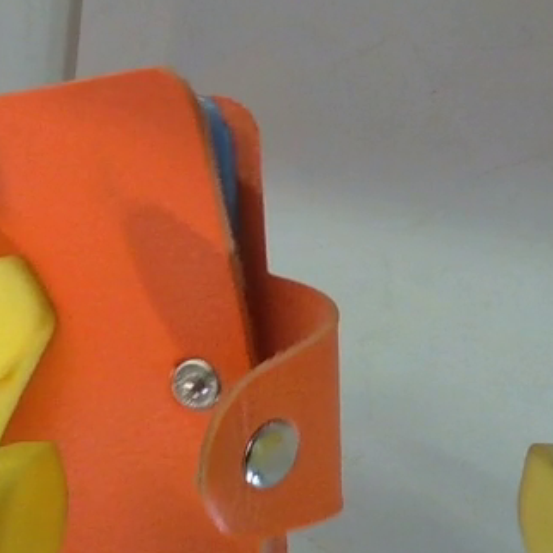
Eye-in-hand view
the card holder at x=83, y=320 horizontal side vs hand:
Left
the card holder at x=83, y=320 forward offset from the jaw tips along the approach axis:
3cm
